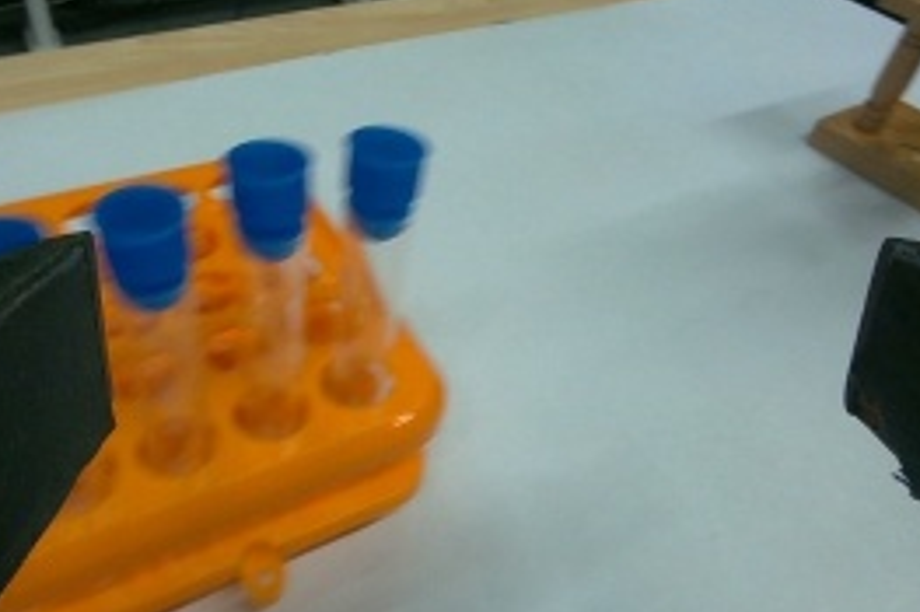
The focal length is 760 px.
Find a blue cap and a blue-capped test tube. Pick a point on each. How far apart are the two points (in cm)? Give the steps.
Blue cap: pixel (141, 211), depth ~ 12.9 cm
Blue-capped test tube: pixel (386, 152), depth ~ 14.9 cm
Gap across the image ~ 4.3 cm
Depth gap = 14.9 - 12.9 = 2.0 cm
Distance = sqrt(gap across the image**2 + depth gap**2) = sqrt(4.3**2 + 2.0**2) = 4.7 cm
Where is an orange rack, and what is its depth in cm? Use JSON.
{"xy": [162, 536], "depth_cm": 16.3}
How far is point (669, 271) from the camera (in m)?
0.308
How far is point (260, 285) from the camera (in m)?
0.151
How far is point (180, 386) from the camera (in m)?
0.153
